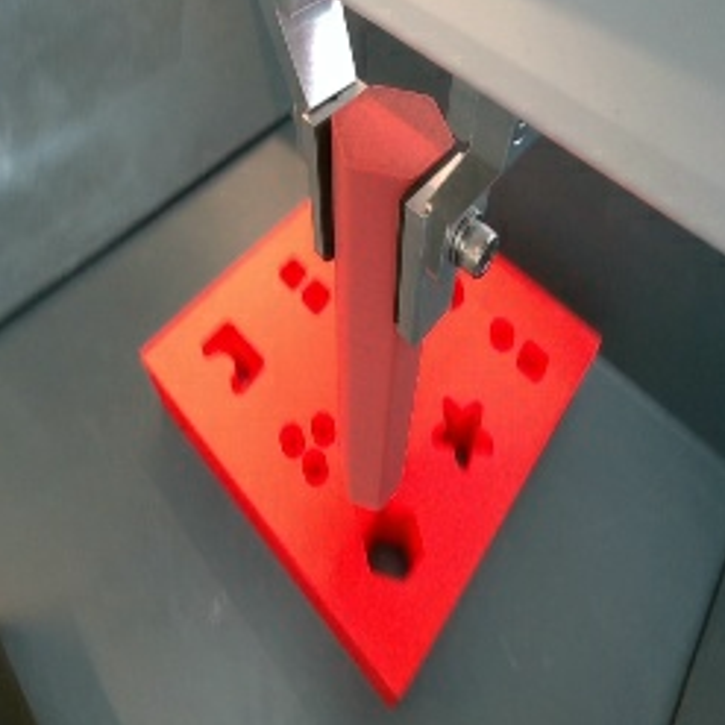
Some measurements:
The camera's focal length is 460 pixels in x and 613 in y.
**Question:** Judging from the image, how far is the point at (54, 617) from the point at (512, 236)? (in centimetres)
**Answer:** 39.6cm

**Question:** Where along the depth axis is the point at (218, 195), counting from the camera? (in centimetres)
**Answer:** 45.1cm

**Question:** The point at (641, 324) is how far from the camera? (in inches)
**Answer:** 13.7in

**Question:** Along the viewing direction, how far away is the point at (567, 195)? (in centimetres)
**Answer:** 34.4cm

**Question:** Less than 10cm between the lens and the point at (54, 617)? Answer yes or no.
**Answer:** No

